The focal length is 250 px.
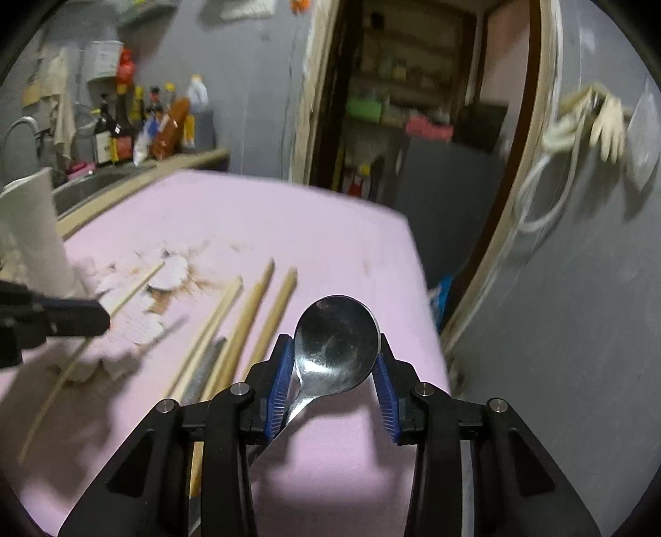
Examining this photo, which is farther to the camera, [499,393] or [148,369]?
[499,393]

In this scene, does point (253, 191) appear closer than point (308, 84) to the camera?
Yes

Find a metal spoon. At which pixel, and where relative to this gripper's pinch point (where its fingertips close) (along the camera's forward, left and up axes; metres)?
(337, 343), offset (-0.025, -0.003, 0.008)

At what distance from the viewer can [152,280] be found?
0.638 feet

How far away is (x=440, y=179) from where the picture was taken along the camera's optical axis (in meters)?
0.96

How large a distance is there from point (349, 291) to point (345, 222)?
141 mm

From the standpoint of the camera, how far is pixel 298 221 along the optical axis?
32.0 centimetres

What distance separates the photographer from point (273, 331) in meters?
0.18

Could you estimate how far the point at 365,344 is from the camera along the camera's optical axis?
0.10m

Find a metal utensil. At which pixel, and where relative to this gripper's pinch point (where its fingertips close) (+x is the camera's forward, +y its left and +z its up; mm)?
(209, 368), offset (14, 77, -23)

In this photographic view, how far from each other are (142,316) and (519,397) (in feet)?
3.00

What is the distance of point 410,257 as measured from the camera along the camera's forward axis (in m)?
0.30

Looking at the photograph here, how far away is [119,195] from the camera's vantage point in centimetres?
34.6

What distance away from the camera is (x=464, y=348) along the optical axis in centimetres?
98.6

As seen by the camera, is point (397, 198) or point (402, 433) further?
point (397, 198)

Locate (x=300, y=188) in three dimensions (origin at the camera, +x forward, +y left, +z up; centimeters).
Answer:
(41.4, 4.6, 14.9)

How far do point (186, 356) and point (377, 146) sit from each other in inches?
76.64

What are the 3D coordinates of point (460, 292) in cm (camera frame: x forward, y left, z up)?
(95.5, -55.2, -6.8)

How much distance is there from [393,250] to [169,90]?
0.87 metres
